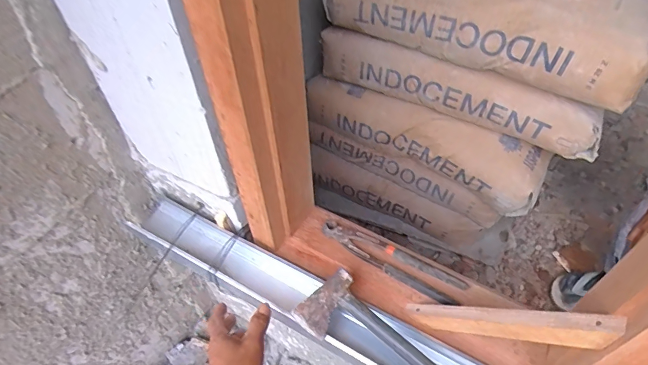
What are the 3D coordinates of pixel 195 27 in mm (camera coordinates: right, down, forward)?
(-116, -140, 369)

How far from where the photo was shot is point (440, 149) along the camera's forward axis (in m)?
0.861

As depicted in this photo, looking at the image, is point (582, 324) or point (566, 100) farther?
point (566, 100)

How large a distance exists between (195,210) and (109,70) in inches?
10.05

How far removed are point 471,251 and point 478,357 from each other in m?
0.554

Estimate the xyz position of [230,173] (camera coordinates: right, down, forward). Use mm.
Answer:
(-130, -12, 567)

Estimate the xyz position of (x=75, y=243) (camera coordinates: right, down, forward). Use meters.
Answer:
(-0.402, 0.098, 0.660)

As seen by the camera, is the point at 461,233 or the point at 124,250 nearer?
the point at 124,250

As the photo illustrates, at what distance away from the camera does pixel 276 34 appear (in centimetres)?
40.6

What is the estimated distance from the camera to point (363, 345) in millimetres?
580

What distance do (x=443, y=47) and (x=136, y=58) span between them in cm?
50.6

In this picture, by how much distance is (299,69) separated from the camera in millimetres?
465

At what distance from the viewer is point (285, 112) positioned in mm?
489

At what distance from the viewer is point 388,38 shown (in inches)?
30.57

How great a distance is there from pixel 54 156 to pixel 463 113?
2.288ft

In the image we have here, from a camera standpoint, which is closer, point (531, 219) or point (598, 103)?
point (598, 103)

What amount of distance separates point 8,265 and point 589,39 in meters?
0.904

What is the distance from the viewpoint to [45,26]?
0.516m

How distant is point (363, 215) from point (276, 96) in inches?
30.47

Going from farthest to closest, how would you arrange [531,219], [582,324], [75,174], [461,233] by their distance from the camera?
[531,219] > [461,233] > [75,174] > [582,324]

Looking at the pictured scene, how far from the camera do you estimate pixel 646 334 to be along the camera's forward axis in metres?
0.331

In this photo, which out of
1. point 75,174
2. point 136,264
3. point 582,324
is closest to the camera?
point 582,324

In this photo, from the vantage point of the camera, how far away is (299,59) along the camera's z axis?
458mm
